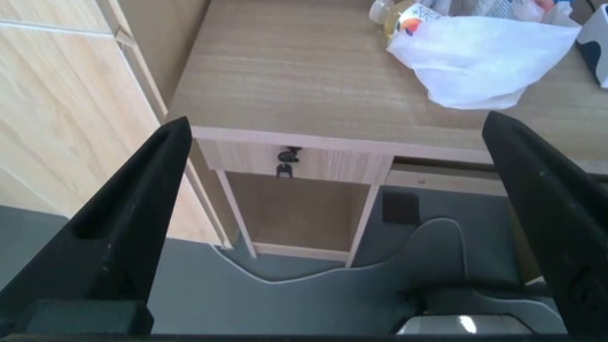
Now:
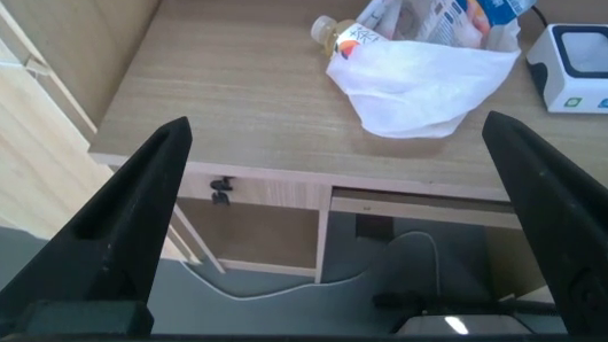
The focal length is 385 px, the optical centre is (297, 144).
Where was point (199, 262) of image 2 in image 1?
[230, 246]
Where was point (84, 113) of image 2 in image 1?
[156, 87]
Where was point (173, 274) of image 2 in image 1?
[205, 259]
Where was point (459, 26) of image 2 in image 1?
[519, 5]
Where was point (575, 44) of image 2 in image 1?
out of view
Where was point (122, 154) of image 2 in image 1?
[196, 125]
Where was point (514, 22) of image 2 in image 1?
[570, 1]
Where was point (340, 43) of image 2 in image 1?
[402, 21]
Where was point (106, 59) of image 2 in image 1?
[173, 36]
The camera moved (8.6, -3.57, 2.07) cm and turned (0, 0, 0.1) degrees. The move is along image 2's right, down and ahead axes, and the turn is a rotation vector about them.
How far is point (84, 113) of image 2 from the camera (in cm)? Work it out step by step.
Same point in image 1: (156, 87)
Lens distortion: small
Corrected for the turn = (156, 87) rotated by (0, 0, -0.1) degrees = (156, 87)
Disparity in x = 156 - 84 = 72 px
Pixels from centre = 156 - 297 = -141 px
Depth = (focal length * move right - pixels from centre * move ahead) / disparity = (385 * 8.6 - (-141) * 2.07) / 72 = (3311 - (-291.87)) / 72 = 3602.87 / 72 = 50.0 cm
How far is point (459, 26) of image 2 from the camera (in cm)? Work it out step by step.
Same point in image 1: (519, 5)
Lens distortion: small
Corrected for the turn = (519, 5) rotated by (0, 0, -0.1) degrees = (519, 5)
Disparity in x = 519 - 459 = 60 px
Pixels from centre = 519 - 297 = 222 px
Depth = (focal length * move right - pixels from centre * move ahead) / disparity = (385 * 8.6 - 222 * 2.07) / 60 = (3311 - 459.54) / 60 = 2851.46 / 60 = 47.5 cm
